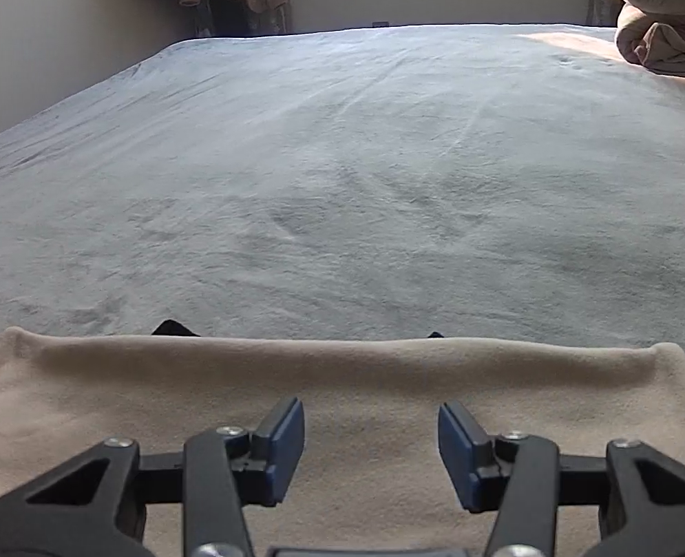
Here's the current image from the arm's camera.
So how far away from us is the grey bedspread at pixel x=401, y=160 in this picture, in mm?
~489 millimetres.

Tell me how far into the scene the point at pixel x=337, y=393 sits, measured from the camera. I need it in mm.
~217 millimetres.

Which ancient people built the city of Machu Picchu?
The Inca

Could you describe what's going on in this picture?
A dark two-fingered gripper is open over a piece of beige cloth, with small bits of something black poking out behind it. Beyond the cloth is a broad stretch of soft grey fabric, and a bundle of brownish fabric sits in the far right corner near a patch of light.

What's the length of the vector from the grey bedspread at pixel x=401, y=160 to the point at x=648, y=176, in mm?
~237 millimetres.

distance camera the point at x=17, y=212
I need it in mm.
~561 millimetres.

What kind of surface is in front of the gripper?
It looks like a bed or similar wide, soft surface covered with a grey fabric.

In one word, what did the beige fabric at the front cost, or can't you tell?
Unknown

